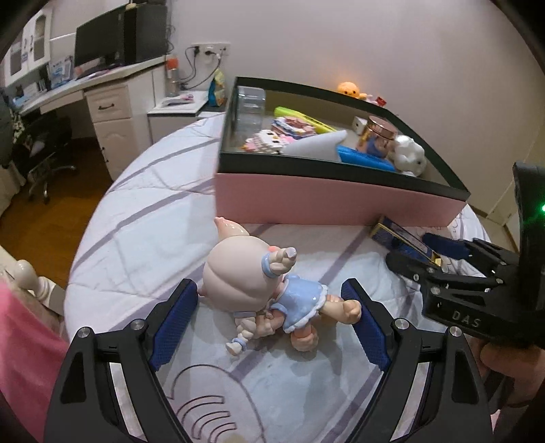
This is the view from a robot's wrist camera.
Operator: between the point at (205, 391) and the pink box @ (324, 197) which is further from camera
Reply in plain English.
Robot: I'd go with the pink box @ (324, 197).
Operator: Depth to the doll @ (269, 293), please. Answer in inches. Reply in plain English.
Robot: 3.6 inches.
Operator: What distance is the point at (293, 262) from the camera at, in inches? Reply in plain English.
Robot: That's 3.3 inches.
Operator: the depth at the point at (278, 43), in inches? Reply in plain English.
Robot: 35.0 inches or so.
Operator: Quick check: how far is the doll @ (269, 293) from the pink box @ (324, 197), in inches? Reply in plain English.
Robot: I'd say 3.2 inches.
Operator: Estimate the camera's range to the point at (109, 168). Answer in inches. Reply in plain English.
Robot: The camera is 38.8 inches from the point at (109, 168).
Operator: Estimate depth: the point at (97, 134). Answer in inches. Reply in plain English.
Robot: Somewhere near 31.0 inches.
